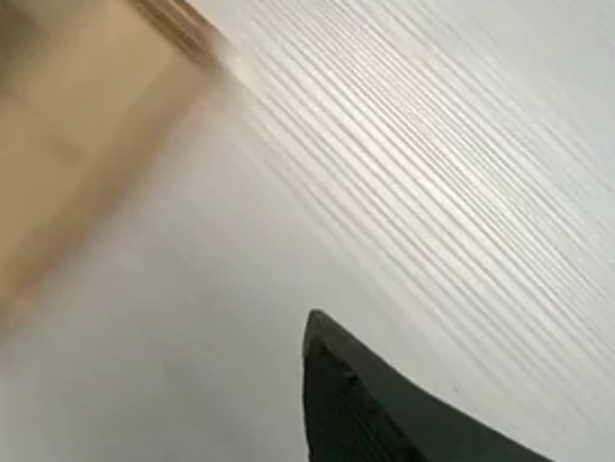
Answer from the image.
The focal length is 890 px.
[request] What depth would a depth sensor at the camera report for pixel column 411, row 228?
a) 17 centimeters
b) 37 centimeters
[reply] b
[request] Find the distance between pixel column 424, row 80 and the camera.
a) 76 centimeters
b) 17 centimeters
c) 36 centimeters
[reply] c
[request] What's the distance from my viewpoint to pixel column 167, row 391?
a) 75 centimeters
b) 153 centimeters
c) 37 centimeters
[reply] c
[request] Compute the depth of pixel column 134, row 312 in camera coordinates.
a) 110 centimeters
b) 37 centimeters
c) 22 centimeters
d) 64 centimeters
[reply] b
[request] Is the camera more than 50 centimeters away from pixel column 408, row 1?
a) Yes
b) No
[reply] b
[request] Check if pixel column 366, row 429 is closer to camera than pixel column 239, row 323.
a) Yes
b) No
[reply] a
